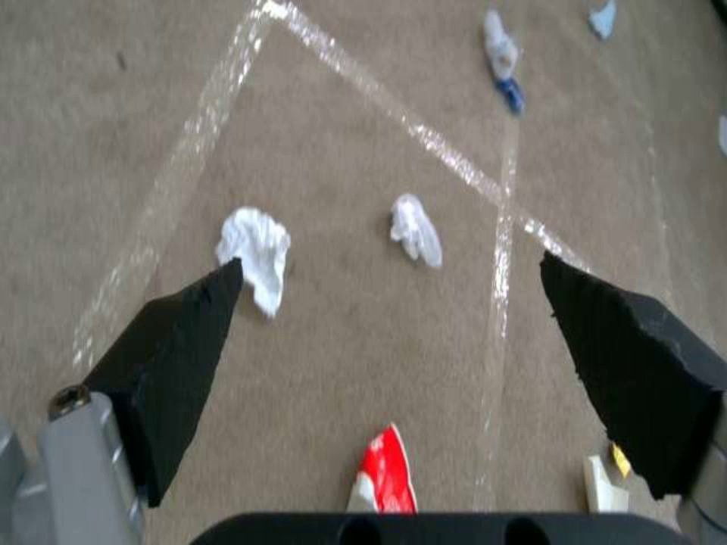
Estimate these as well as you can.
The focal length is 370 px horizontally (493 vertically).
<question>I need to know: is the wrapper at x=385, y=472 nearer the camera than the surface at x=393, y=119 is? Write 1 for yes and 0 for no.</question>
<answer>1</answer>
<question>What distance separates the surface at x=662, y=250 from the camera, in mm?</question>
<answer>It's 1040 millimetres away.</answer>
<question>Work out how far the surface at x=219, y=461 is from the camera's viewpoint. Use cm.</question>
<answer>That's 40.3 centimetres.</answer>
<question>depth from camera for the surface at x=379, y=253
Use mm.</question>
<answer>The surface at x=379, y=253 sits about 579 millimetres away.</answer>
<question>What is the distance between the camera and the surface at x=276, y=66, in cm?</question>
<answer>Maybe 57.9 centimetres.</answer>
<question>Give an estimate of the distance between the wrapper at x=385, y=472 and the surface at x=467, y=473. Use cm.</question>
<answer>Estimated: 16.7 centimetres.</answer>
